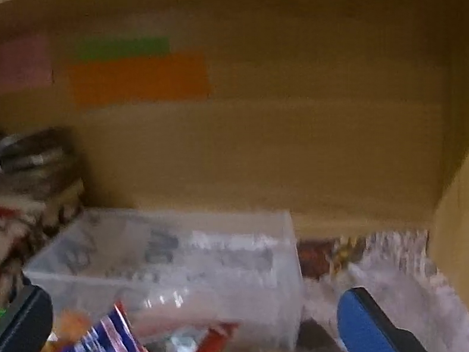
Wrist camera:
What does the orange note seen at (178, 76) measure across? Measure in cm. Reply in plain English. From the image, the width of the orange note seen at (178, 76) is estimated at 6.3 cm.
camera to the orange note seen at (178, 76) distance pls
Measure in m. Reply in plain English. In this image, the depth of the orange note seen at (178, 76) is roughly 0.462 m.
